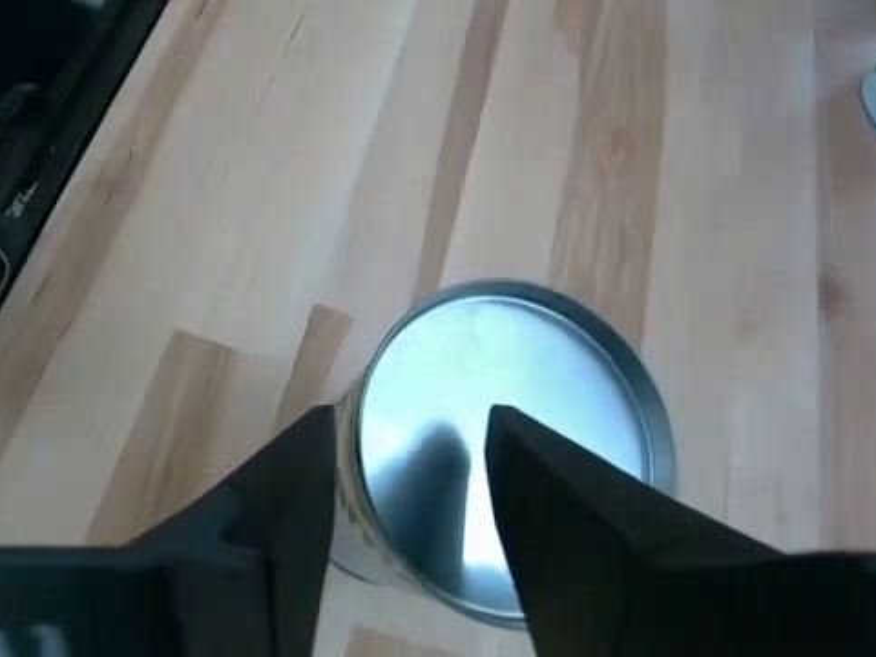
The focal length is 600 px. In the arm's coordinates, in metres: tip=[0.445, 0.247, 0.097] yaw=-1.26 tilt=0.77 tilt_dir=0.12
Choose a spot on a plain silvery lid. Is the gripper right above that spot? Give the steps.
Plain silvery lid: pixel (531, 375)
Going straight down, the gripper lands at: (415, 436)
Offset right in the image ≈ 0.023 m
Offset up in the image ≈ 0.014 m
Image right, in the arm's axes = (cos(yaw), sin(yaw)) = (cos(-1.26), sin(-1.26)) = (0.306, -0.952)
Image up, in the arm's axes = (-sin(yaw), cos(yaw)) = (0.952, 0.306)
Move = offset right · image right + offset up · image up = 0.023 · (0.306, -0.952) + 0.014 · (0.952, 0.306) = (0.020, -0.018) m
Goal = tip + move = (0.445, 0.247) + (0.020, -0.018) = (0.465, 0.229) m
Length of the move = √(0.020² + (-0.018)²) = 0.027 m
Lined up (within 0.02 m)? 0.027 ≥ 0.02, so no
